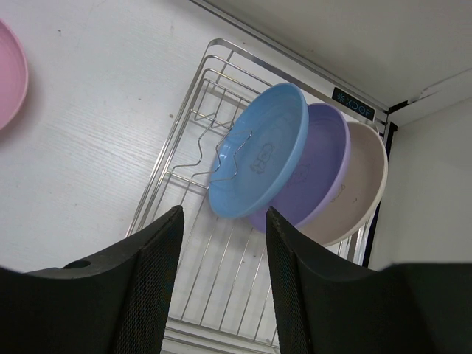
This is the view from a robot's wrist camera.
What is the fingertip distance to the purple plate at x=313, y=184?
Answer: about 24.1 centimetres
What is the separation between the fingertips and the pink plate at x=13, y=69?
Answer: about 43.5 centimetres
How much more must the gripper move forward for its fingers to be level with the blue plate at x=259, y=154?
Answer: about 20.2 centimetres
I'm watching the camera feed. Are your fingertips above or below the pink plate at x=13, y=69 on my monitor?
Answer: below
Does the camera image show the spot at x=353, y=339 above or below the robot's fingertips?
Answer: below
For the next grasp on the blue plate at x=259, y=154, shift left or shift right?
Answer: right
